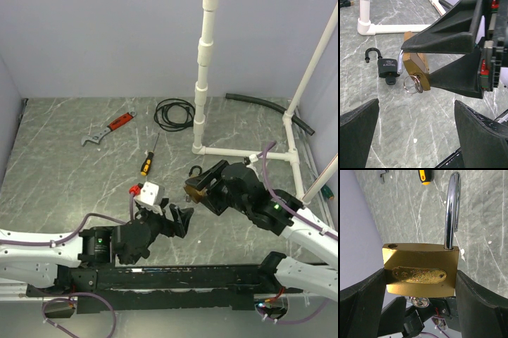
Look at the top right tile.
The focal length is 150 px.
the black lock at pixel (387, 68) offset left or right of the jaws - 3.4 inches to the left
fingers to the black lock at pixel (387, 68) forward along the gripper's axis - 7.8 inches
